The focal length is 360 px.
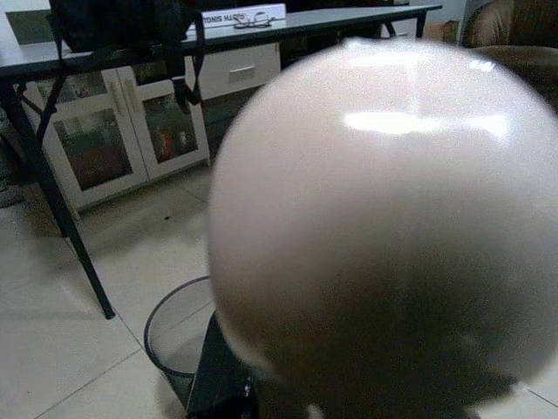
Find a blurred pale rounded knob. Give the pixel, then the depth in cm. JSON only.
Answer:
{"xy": [383, 218], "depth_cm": 5.5}

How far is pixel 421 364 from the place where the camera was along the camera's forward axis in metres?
0.061

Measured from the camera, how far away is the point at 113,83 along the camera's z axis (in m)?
1.301

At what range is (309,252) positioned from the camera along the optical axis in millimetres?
58

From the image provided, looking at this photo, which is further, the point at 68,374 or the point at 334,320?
the point at 68,374

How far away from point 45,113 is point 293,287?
94.0 cm

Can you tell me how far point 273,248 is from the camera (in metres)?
0.061

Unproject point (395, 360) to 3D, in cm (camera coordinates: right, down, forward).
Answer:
(2.0, 2.6, 6.1)

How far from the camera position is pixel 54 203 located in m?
0.783

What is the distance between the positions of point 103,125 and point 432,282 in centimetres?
149.4

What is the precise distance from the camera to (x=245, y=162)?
67 millimetres

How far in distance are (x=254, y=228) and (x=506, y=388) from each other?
0.059 meters

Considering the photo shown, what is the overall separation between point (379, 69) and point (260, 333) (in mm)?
54

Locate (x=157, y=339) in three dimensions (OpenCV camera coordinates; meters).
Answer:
(-0.231, 0.244, 0.665)

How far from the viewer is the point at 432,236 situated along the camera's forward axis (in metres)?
0.055

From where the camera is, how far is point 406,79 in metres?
0.063

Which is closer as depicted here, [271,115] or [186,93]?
[271,115]
